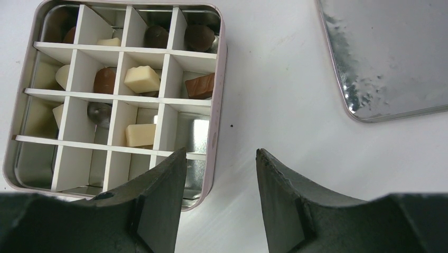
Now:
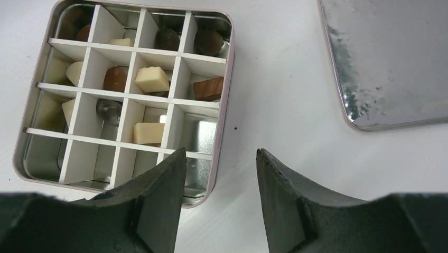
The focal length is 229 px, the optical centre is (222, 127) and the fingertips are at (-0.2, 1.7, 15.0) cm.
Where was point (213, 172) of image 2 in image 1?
[208, 172]
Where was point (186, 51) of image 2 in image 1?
[175, 48]
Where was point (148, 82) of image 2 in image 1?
[137, 82]
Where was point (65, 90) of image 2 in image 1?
[53, 95]
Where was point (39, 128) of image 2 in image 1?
[29, 135]
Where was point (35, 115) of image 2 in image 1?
[24, 121]
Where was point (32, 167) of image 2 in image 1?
[24, 175]
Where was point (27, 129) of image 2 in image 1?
[17, 136]
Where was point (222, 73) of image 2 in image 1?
[214, 68]
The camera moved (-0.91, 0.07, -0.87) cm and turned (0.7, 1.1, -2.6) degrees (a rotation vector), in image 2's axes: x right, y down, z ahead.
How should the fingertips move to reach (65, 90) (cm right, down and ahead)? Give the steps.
Same point in image 1: (53, 95)
Lens distortion: small
With the camera's turn undone = (53, 95) rotated by (-0.7, -1.1, 2.6) degrees = (48, 90)
Disparity in x = 48 - 65 = -17 px
Pixels from centre = 48 - 222 = -174 px
Depth = (focal length · move right - pixels from centre · move ahead) / disparity = (229 · (-0.91) - (-174) · (-0.87)) / (-17) = (-208.39 - 151.38) / (-17) = -359.77 / (-17) = 21.2 cm
Right of the camera ≈ -14.8 cm
Down from the camera ≈ -3.5 cm
Offset = (right, down, depth) - fingertips = (-14.8, -3.5, 21.2) - (-0.2, 1.7, 15.0) = (-14.6, -5.2, 6.2) cm
Between the fingers? no
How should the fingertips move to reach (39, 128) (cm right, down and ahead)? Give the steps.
Same point in image 1: (29, 135)
Lens distortion: small
With the camera's turn undone = (29, 135) rotated by (-0.7, -1.1, 2.6) degrees = (21, 129)
Disparity in x = 21 - 39 = -18 px
Pixels from centre = 21 - 222 = -201 px
Depth = (focal length · move right - pixels from centre · move ahead) / disparity = (229 · (-0.91) - (-201) · (-0.87)) / (-18) = (-208.39 - 174.87) / (-18) = -383.26 / (-18) = 21.3 cm
Right of the camera ≈ -17.2 cm
Down from the camera ≈ 0.1 cm
Offset = (right, down, depth) - fingertips = (-17.2, 0.1, 21.3) - (-0.2, 1.7, 15.0) = (-17.0, -1.6, 6.3) cm
Between the fingers? no
